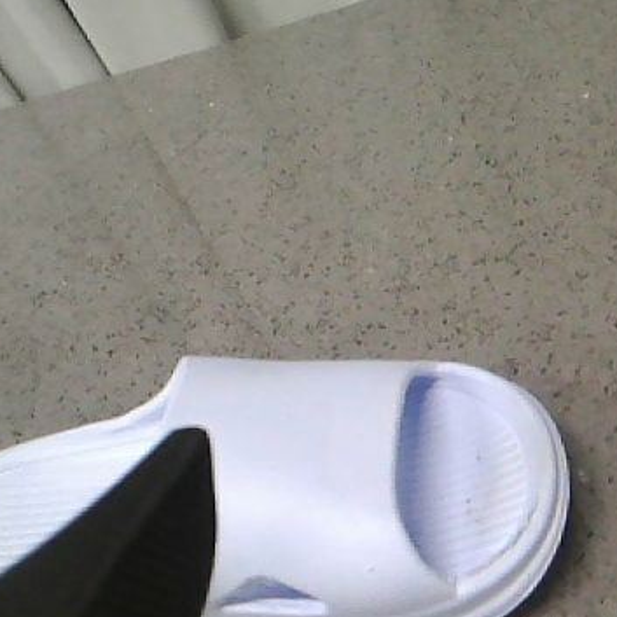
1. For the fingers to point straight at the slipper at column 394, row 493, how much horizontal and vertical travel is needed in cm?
0.8 left, then 8.3 down
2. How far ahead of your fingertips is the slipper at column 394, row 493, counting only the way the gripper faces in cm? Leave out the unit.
10.9
